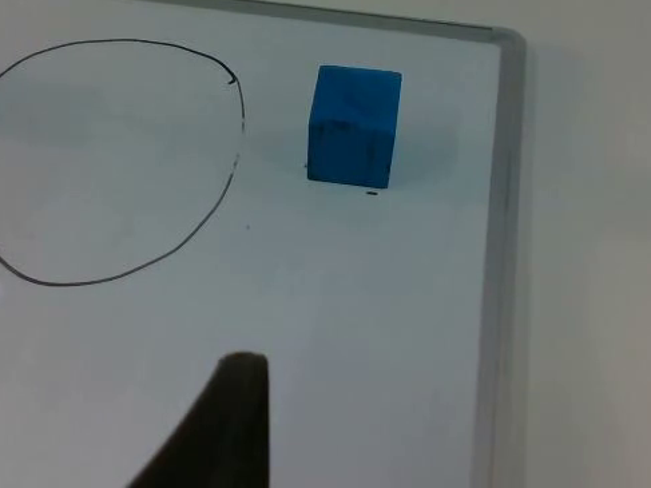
the blue cube measured length	7 centimetres
the blue cube grip opening	5 centimetres
the blue cube camera range	45 centimetres
